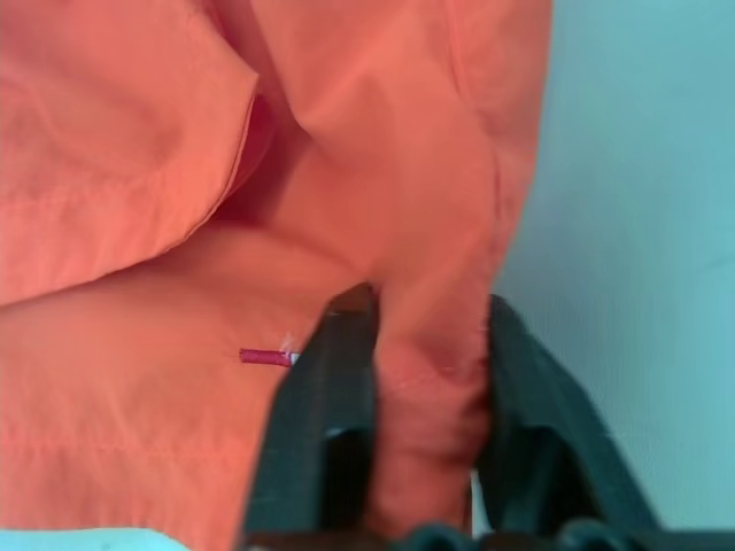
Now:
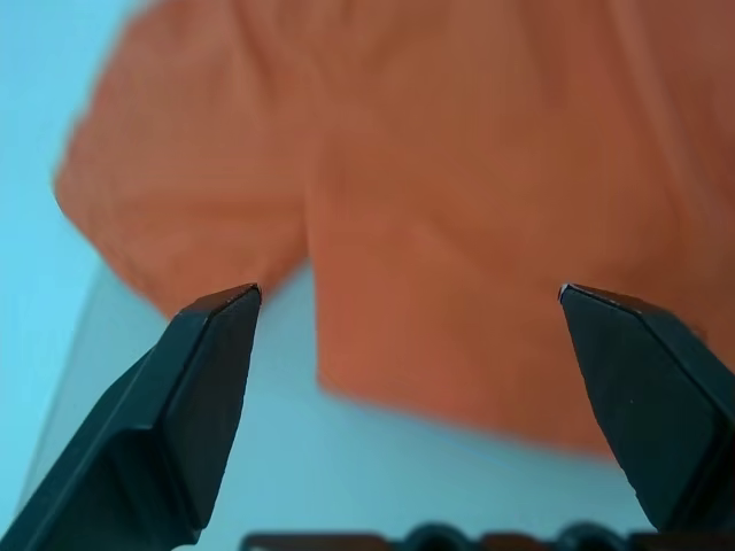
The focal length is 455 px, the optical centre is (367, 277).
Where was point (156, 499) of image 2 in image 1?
on the gripper
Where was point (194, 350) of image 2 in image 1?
on the gripper
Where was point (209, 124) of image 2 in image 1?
out of view
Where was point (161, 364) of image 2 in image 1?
on the gripper
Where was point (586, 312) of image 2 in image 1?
on the gripper
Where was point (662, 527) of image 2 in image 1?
on the gripper
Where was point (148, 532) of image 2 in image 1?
on the gripper
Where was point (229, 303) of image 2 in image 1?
on the gripper
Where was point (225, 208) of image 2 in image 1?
out of view
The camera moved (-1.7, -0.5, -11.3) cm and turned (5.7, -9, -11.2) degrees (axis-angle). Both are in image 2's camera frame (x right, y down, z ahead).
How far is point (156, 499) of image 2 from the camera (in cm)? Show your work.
Match in image 1: it moves with the camera, so can't triangulate
Depth by eye: about 6.3 cm
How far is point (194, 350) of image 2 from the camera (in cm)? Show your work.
Match in image 1: it moves with the camera, so can't triangulate
Depth by eye: about 6.8 cm
